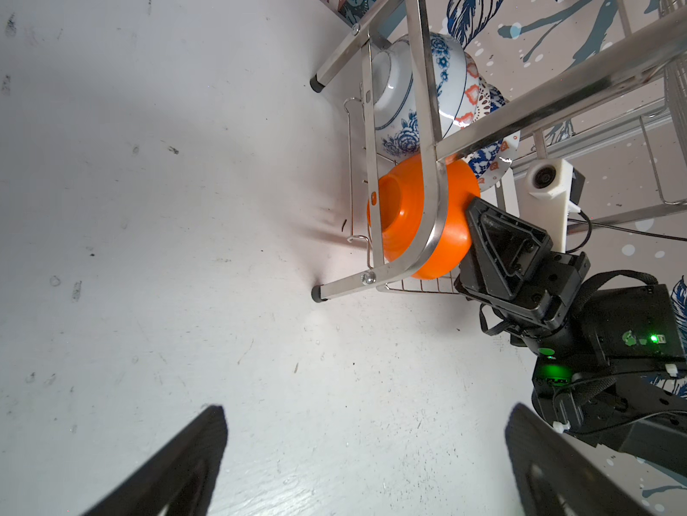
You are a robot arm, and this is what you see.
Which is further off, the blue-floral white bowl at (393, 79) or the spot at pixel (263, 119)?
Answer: the spot at pixel (263, 119)
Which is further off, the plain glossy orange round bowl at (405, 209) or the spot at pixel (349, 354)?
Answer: the spot at pixel (349, 354)
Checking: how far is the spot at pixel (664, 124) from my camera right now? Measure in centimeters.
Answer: 58.3 centimeters
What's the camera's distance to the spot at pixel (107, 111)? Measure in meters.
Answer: 0.209 meters
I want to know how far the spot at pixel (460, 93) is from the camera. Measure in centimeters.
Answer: 24.0 centimeters
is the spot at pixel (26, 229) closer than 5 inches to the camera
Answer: no
